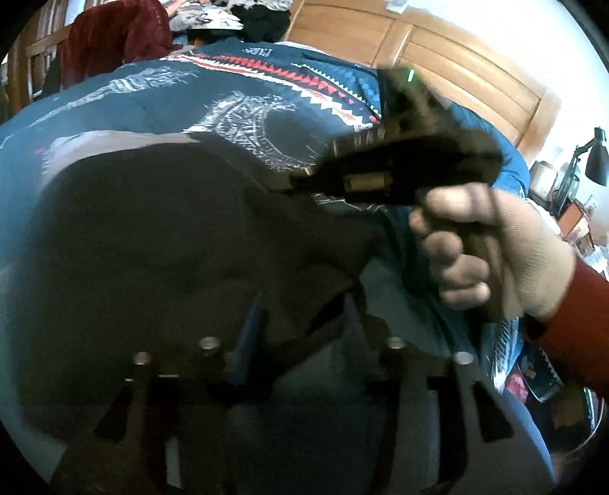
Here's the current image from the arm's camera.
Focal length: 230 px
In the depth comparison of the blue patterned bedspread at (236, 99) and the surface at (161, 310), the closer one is the surface at (161, 310).
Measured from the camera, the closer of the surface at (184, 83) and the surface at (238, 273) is the surface at (238, 273).
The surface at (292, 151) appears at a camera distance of 32 cm.
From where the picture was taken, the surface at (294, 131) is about 34 cm away.
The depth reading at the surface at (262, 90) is 44 cm.
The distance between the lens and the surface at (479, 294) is 12 cm.
